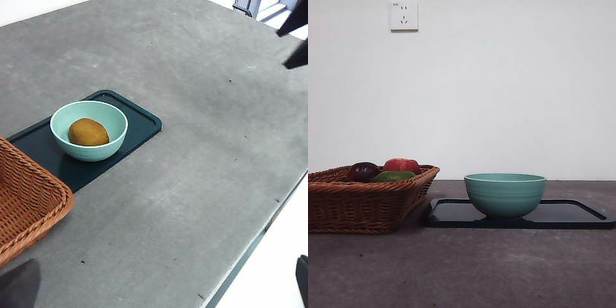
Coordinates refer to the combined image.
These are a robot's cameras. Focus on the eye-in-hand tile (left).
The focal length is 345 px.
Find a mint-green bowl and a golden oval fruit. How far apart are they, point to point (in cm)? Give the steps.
Mint-green bowl: pixel (84, 153), depth: about 53.7 cm
Golden oval fruit: pixel (88, 132), depth: about 55.4 cm
Offset across the image: about 3.5 cm
Depth offset = 55.4 - 53.7 = 1.7 cm
Straight-line distance = sqrt(offset across the image^2 + depth offset^2) = sqrt(3.5^2 + 1.7^2) = 3.9 cm
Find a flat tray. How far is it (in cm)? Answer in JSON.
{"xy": [137, 117], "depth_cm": 66.8}
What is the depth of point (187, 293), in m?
0.44
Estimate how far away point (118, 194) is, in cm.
53.6
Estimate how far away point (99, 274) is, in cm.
44.3
